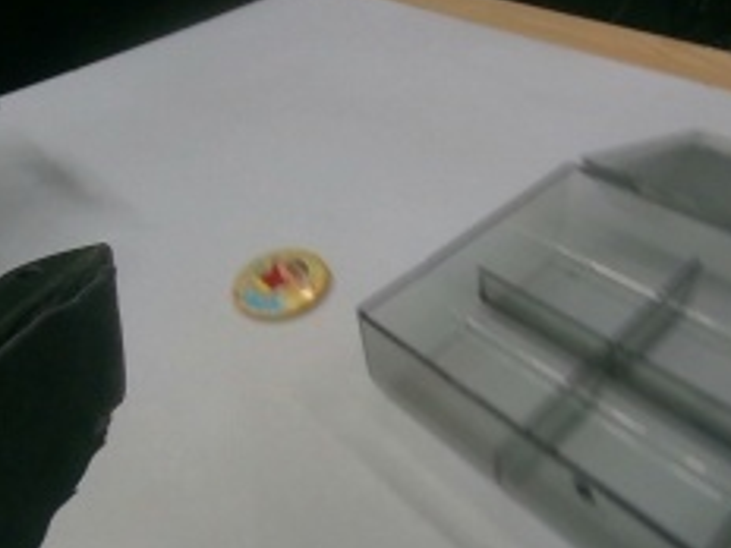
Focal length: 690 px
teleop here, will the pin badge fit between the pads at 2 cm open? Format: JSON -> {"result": false}
